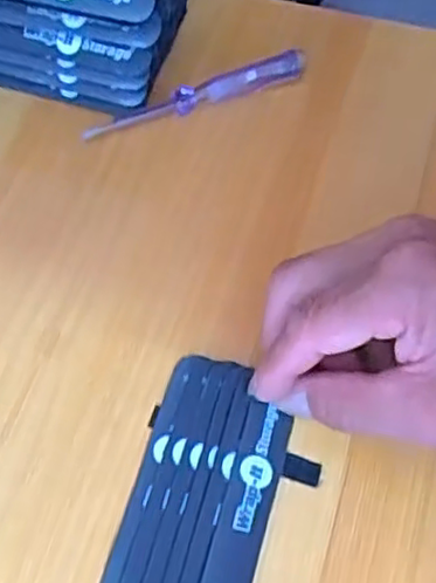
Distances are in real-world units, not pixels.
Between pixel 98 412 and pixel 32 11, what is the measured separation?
19.3cm

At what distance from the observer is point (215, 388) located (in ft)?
1.03

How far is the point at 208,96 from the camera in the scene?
1.296 ft

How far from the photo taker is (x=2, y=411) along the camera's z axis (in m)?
0.31

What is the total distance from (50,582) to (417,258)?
17.7cm

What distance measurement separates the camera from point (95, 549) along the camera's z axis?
28.2cm

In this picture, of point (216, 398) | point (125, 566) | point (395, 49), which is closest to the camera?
point (125, 566)

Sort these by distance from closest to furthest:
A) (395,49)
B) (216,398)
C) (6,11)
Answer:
(216,398) < (6,11) < (395,49)

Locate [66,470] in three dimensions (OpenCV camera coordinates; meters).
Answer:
(-0.061, 0.072, 0.295)

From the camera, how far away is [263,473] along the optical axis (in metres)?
0.29

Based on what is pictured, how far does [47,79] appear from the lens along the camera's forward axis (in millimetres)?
387

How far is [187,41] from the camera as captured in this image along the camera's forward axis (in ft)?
1.57

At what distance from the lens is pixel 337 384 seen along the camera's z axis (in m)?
0.29

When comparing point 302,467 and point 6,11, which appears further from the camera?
point 6,11

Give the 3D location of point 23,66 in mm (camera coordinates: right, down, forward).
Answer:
(-101, -116, 385)

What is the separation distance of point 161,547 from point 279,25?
312 millimetres

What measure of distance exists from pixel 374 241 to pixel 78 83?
7.22 inches

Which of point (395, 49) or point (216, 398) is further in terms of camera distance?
point (395, 49)

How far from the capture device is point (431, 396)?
27.2 cm

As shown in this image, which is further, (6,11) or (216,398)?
(6,11)

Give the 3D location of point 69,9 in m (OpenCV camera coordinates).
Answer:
(-0.069, -0.129, 0.346)

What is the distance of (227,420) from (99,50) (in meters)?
0.19

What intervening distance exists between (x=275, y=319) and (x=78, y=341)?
0.09 m
